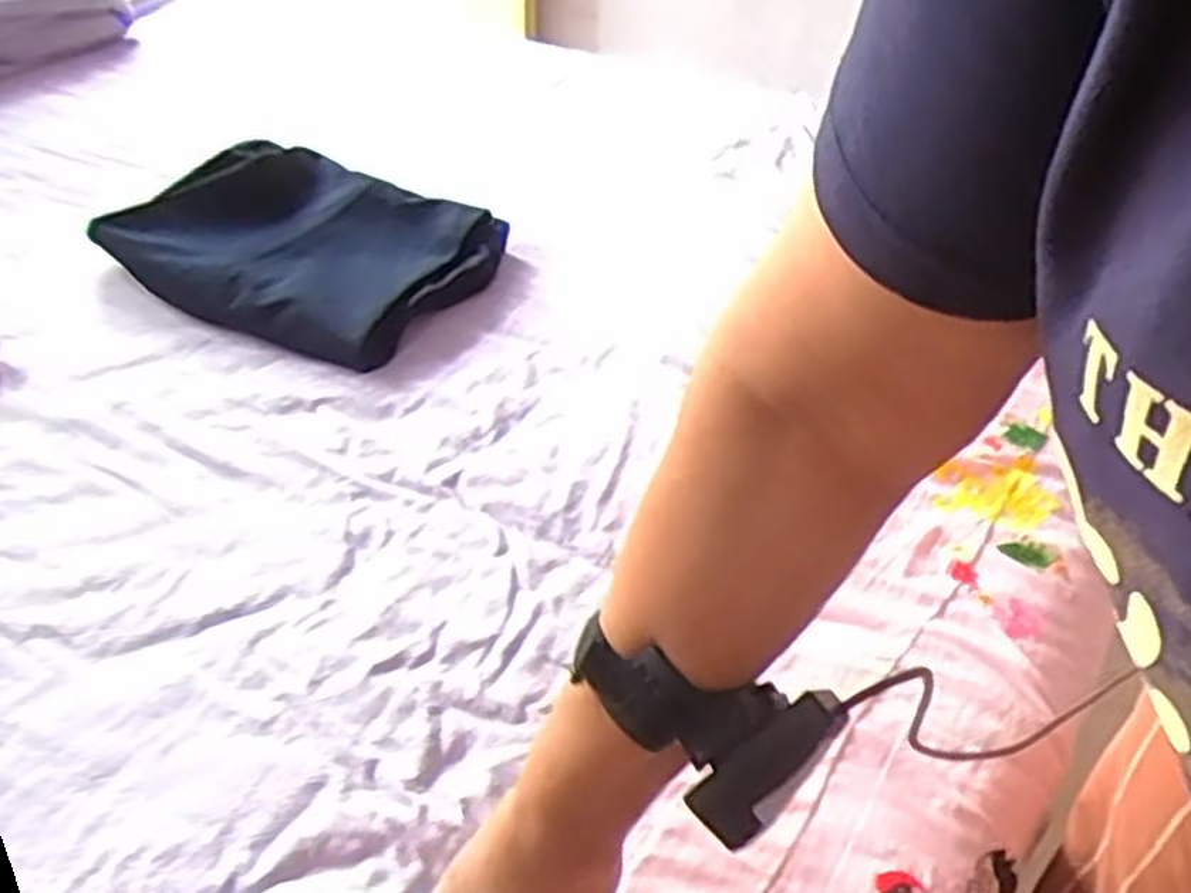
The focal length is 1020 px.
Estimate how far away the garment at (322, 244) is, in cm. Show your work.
Edge pixels: (88, 236), (507, 225)
Real size ≈ 43.9 cm
Apparent size = √((507 − 88)² + (236 − 225)²) = 419 px
Distance from the camera = focal length × real size / apparent size = 1020 × 43.9 / 419 = 106.9 cm
